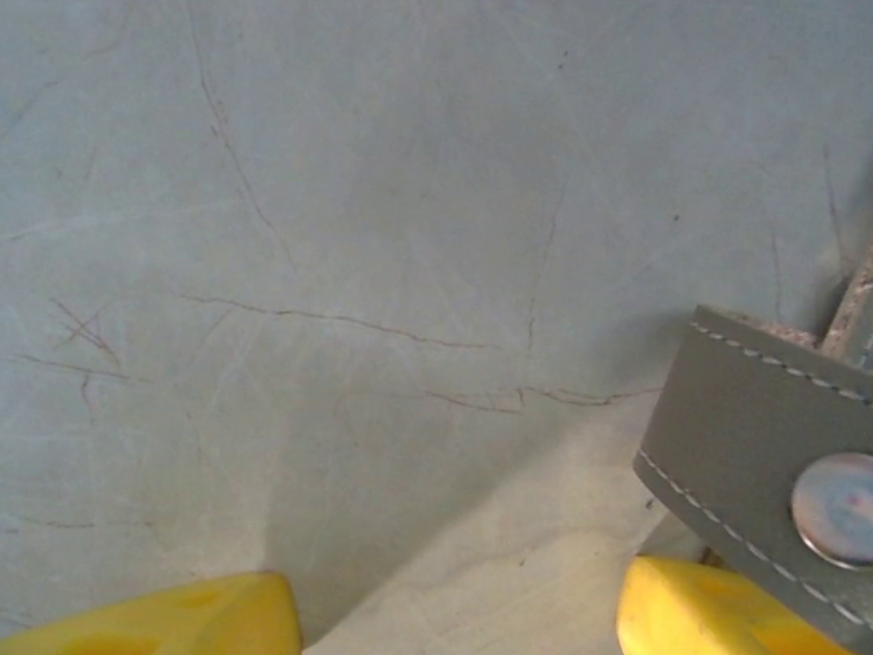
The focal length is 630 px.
Figure out the three-component gripper-frame offset to the grey card holder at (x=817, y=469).
Options: 3.0 centimeters to the right, 4.0 centimeters up, 2.5 centimeters back | 3.0 centimeters to the left, 4.0 centimeters down, 2.5 centimeters back | 3.0 centimeters to the right, 4.0 centimeters down, 2.5 centimeters back | 3.0 centimeters to the left, 4.0 centimeters up, 2.5 centimeters back
3.0 centimeters to the right, 4.0 centimeters up, 2.5 centimeters back
